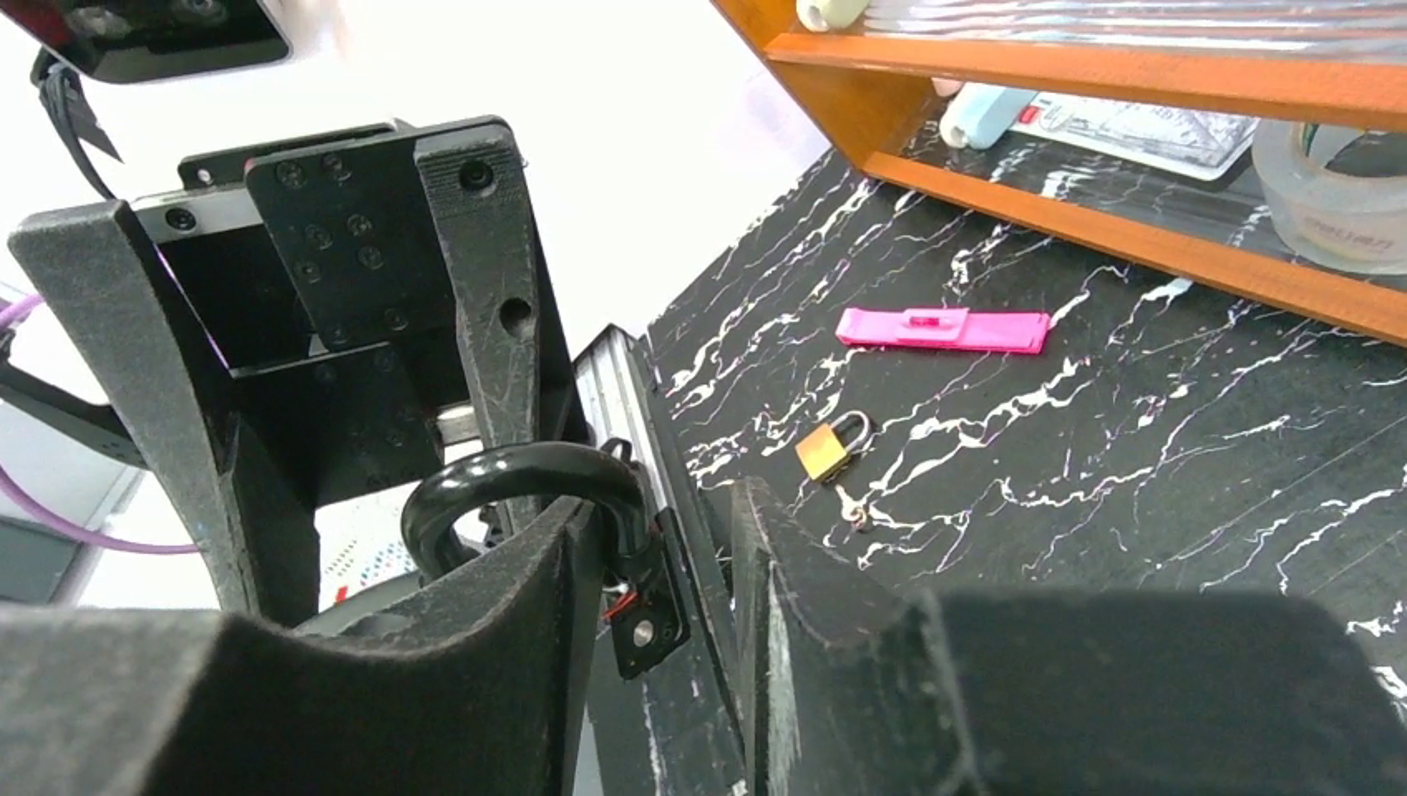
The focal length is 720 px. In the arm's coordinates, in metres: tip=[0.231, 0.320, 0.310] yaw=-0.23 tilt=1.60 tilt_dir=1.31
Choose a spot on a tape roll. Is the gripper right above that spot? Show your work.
Tape roll: at (1336, 211)
Where the gripper would land: (1125, 778)
Gap right in the image ≈ 0.181 m
Gap up in the image ≈ 0.175 m
Image right, in the arm's axes = (cos(yaw), sin(yaw)) = (cos(-0.23), sin(-0.23)) = (0.974, -0.228)
Image up, in the arm's axes = (-sin(yaw), cos(yaw)) = (0.228, 0.974)
Move = gap right × image right + gap up × image up = 0.181 × (0.974, -0.228) + 0.175 × (0.228, 0.974) = (0.216, 0.129) m
New position = tip + move = (0.231, 0.320) + (0.216, 0.129) = (0.447, 0.449) m
Length of the move = √(0.216² + 0.129²) = 0.252 m
Lined up (within 0.02 m)? 0.252 ≥ 0.02, so no
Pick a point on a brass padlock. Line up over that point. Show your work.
Brass padlock: at (823, 451)
Where the gripper would land: (1125, 778)
Gap right in the image ≈ -0.111 m
Gap up in the image ≈ 0.234 m
Image right, in the arm's axes = (cos(yaw), sin(yaw)) = (cos(-0.23), sin(-0.23)) = (0.974, -0.228)
Image up, in the arm's axes = (-sin(yaw), cos(yaw)) = (0.228, 0.974)
Move = gap right × image right + gap up × image up = -0.111 × (0.974, -0.228) + 0.234 × (0.228, 0.974) = (-0.055, 0.253) m
New position = tip + move = (0.231, 0.320) + (-0.055, 0.253) = (0.176, 0.573) m
Length of the move = √((-0.055)² + 0.253²) = 0.259 m
Lined up to begin with (within 0.02 m)? 0.259 ≥ 0.02, so no
